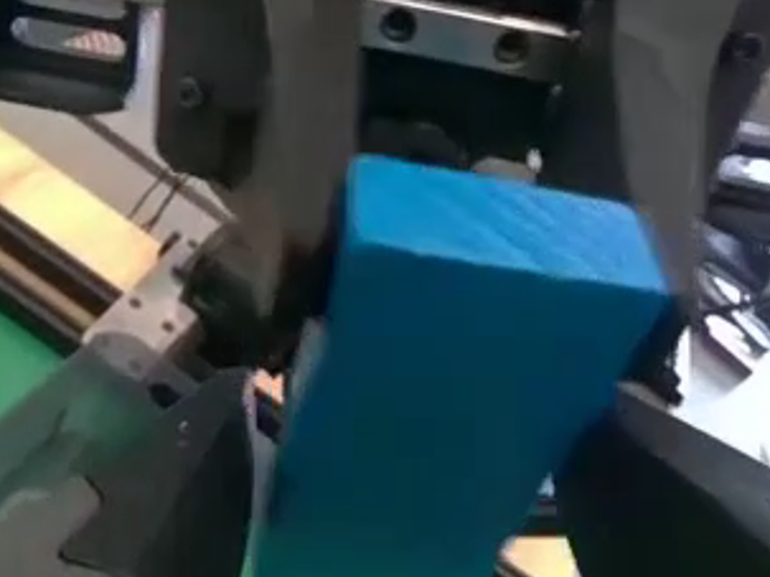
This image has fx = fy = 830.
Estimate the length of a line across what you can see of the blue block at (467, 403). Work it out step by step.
True size ≈ 3.2 cm
Edge pixels: (297, 368), (583, 428)
Apparent size = √((583 − 297)² + (428 − 368)²) = 292 px
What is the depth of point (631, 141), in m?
0.104
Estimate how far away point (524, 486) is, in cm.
9.5
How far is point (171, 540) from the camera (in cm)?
7.0
